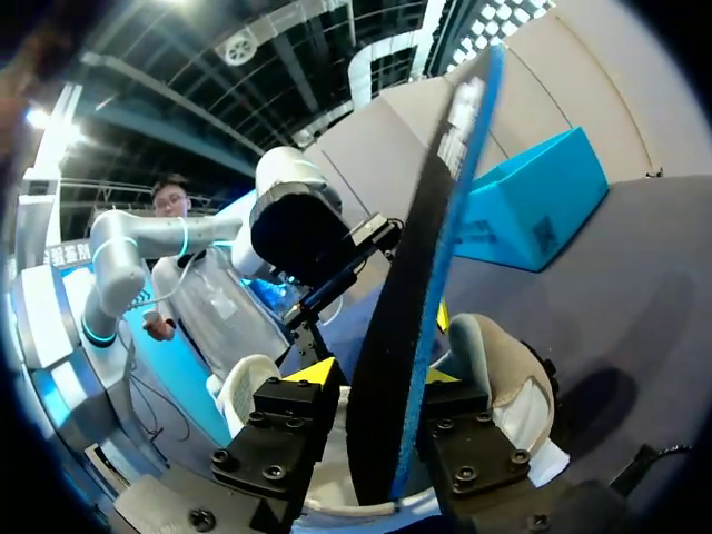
Q: how far between pixel (186, 367) and pixel (533, 131)
[A] 0.88 m
[B] 3.95 m
[C] 0.42 m
[D] 1.87 m
A: B
Q: Camera distance of pixel (533, 131)?
[A] 1.46 m
[B] 2.15 m
A: A
Q: Distance between pixel (367, 77) and pixel (404, 77) please
[A] 1.29 m
[B] 2.73 m
[C] 5.80 m
A: A
Q: If you stretched a string from pixel (180, 359) straight to pixel (299, 92), how long would it be?
[A] 5.44 m
[B] 7.87 m
A: A
Q: Roughly how much farther back than pixel (206, 295) is pixel (404, 77)?
[A] 1.83 m
[B] 17.34 m
[C] 3.87 m
[D] 8.19 m
A: C
Q: How far is pixel (186, 367) from where the picture was taken?
[A] 1.61 m
[B] 0.84 m
A: A
Q: What is the distance between the camera and pixel (299, 92)?
[A] 3.94 m
[B] 2.56 m
A: A
Q: Let me know the depth of pixel (367, 77).
[A] 4.11 m
[B] 6.40 m
A: A
